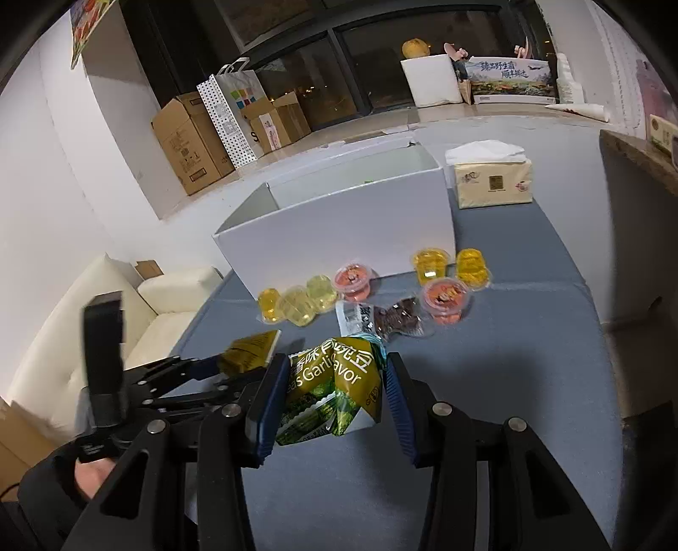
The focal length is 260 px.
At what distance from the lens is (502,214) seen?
12.64 inches

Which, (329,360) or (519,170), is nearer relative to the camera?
(329,360)

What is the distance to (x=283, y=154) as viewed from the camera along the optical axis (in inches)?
25.04

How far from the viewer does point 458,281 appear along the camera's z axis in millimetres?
225

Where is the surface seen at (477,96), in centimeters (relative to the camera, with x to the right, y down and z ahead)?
(41.8, -57.2, 51.1)

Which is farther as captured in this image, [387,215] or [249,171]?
[249,171]

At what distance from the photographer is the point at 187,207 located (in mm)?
728

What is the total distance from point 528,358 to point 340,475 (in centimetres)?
18.1

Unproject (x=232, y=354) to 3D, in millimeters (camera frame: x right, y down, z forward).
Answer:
(-95, 57, 226)

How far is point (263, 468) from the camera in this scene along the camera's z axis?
18.4 centimetres

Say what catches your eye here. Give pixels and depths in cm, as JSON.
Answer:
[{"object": "white box", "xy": [339, 229], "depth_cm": 27.5}, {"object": "green pea packet", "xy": [335, 382], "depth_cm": 10.1}]

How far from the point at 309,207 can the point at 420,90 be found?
0.720 meters

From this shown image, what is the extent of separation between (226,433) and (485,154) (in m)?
0.420

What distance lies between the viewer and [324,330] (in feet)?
0.926

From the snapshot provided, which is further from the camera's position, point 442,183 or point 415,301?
point 415,301

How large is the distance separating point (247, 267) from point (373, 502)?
30.0 centimetres

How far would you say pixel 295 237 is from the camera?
0.288 m

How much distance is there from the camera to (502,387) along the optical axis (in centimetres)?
16.6
